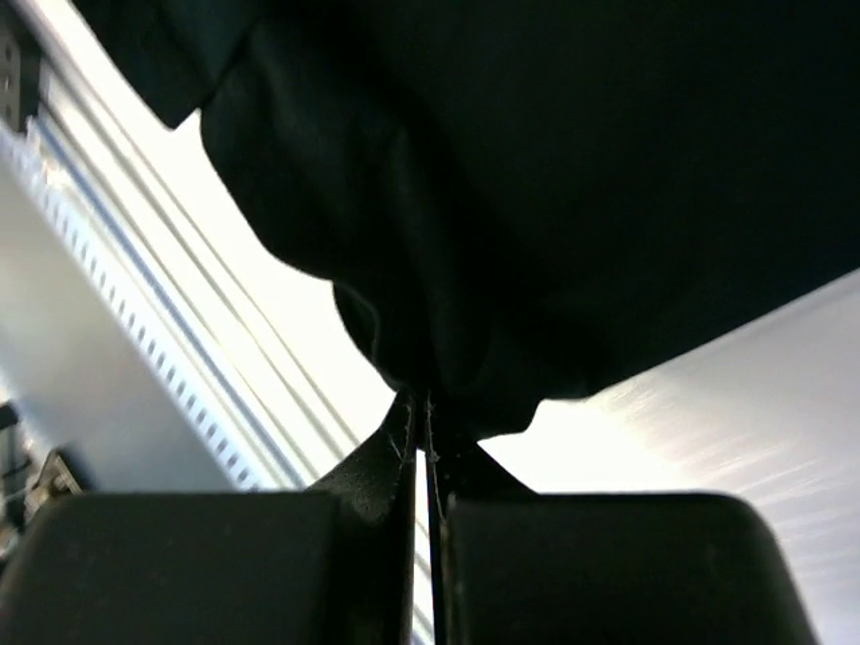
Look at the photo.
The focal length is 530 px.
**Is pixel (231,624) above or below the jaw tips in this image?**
below

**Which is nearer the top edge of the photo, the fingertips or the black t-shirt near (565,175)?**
the black t-shirt near (565,175)

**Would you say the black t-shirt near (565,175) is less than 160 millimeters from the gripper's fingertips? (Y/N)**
Y

